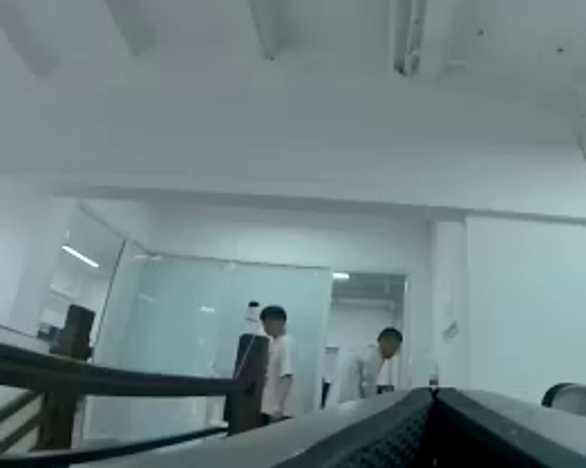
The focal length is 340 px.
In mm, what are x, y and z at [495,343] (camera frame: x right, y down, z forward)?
(1340, 794, 1977)

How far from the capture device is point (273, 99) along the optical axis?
3.163 meters

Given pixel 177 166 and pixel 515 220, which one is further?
pixel 177 166

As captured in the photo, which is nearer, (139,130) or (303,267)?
(139,130)

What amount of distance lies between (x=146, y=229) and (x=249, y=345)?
3.549 m

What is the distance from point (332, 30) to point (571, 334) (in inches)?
135.77

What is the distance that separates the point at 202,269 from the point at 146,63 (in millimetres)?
2752

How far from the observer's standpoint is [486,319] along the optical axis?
6.744ft

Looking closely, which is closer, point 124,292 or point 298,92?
point 298,92

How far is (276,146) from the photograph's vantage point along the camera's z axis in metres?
2.946

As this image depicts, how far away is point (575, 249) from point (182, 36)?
445.7 cm

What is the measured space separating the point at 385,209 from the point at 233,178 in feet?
4.177

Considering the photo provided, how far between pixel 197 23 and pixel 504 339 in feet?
13.465

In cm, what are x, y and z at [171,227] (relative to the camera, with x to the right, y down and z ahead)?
(-186.1, -9.7, 545.3)

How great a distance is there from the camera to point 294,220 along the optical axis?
5.070 metres

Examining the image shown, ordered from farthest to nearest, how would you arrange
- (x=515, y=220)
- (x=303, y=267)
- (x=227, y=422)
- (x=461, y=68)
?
(x=303, y=267) > (x=461, y=68) > (x=515, y=220) > (x=227, y=422)

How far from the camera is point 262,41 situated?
315.3cm

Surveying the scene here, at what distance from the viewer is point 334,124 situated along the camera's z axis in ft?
9.553

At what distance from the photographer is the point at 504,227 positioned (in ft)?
7.422

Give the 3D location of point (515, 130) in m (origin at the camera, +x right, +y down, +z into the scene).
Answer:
(1.939, -0.972, 2.506)

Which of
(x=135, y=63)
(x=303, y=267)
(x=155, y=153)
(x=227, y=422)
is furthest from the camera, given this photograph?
(x=303, y=267)

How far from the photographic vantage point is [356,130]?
2.835 m

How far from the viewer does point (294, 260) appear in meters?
4.864
